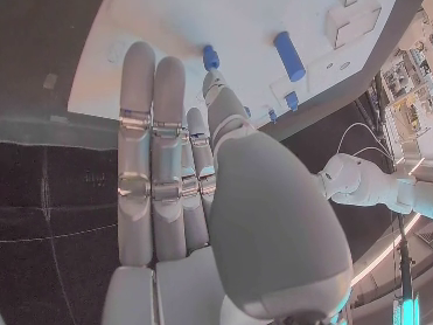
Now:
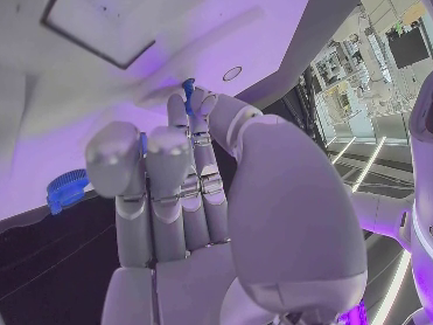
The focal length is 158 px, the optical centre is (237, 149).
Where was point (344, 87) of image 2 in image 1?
[412, 100]
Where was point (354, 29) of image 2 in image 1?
[418, 36]
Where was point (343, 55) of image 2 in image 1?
[411, 65]
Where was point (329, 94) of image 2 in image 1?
[397, 107]
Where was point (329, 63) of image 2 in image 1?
[397, 74]
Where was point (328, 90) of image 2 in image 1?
[396, 103]
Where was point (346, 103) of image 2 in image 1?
[414, 118]
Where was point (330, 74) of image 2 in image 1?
[398, 86]
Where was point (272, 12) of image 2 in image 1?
[366, 36]
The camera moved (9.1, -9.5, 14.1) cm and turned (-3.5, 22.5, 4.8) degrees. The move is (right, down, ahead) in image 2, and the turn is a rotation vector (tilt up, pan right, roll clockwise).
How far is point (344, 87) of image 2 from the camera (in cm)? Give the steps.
Same point in image 1: (412, 100)
Lens distortion: too large to triangulate
Depth by eye: about 258.0 cm
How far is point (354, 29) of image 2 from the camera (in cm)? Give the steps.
Same point in image 1: (418, 36)
Lens distortion: too large to triangulate
Depth by eye: about 169.0 cm
